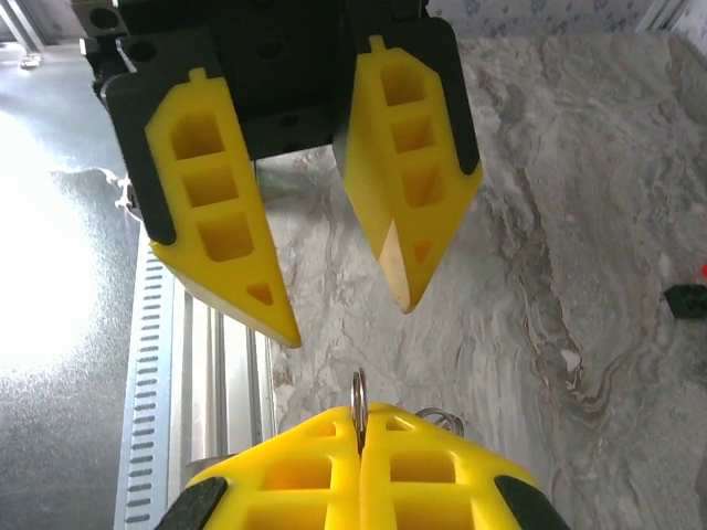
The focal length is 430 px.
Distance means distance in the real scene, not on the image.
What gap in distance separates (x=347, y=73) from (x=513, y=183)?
0.466 meters

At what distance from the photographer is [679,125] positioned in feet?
1.994

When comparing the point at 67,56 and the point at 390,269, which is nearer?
the point at 390,269

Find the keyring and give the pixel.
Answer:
(359, 403)

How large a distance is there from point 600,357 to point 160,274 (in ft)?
1.494

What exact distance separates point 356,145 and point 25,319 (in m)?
0.441

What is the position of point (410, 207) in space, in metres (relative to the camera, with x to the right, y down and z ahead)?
(0.014, -0.014, 0.106)

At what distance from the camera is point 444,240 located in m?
0.108

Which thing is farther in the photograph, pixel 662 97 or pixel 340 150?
pixel 662 97

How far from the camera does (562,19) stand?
29.27 inches

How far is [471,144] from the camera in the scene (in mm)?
109

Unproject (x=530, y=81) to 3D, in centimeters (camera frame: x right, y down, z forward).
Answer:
(26.2, -27.6, 63.9)

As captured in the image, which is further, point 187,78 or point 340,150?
point 340,150

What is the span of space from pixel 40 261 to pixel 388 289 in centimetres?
36.5

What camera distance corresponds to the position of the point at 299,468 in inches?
2.85

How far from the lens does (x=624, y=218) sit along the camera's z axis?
0.517 meters

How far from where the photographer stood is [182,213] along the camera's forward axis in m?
0.096

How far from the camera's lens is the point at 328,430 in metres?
0.082
